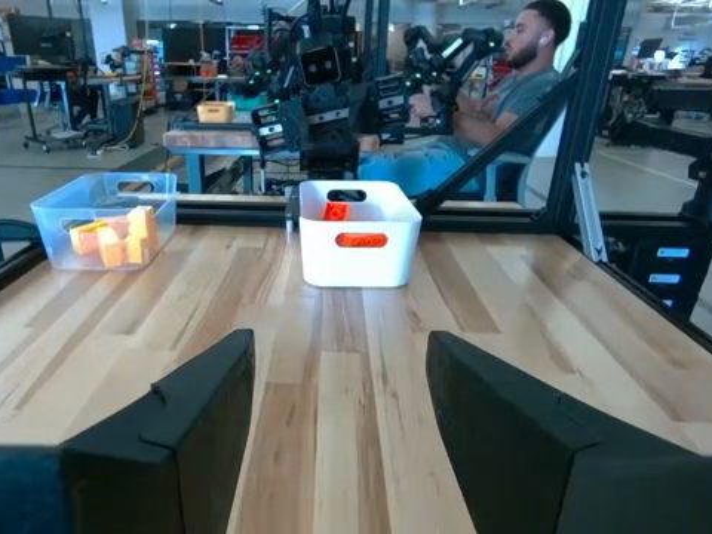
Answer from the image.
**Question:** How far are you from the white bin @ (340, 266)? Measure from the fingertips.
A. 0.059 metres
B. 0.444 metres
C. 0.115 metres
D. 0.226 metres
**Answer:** B. 0.444 metres

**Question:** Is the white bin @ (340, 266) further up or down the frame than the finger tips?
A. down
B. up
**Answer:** B. up

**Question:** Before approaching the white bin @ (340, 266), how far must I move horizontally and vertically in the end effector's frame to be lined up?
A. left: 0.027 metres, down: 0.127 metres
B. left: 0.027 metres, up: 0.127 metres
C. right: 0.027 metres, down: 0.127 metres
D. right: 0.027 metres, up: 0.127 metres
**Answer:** C. right: 0.027 metres, down: 0.127 metres

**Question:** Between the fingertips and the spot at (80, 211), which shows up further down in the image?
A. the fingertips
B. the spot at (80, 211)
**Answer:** A. the fingertips

